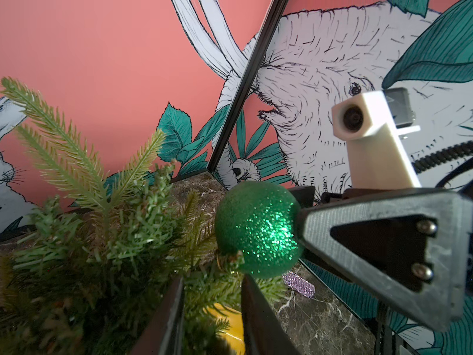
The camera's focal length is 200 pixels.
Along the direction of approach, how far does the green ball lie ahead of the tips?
0.7 inches

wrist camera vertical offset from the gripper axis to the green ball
0.6 inches up

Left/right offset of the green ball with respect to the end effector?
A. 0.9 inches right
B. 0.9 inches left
A

